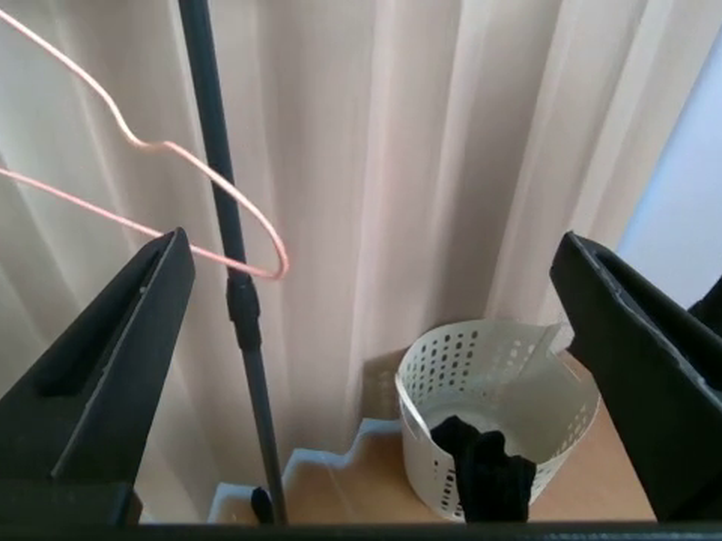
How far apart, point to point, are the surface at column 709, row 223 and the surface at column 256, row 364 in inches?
40.4

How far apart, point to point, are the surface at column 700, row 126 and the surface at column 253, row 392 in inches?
40.8

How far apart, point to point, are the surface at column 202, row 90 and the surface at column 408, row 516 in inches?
43.2

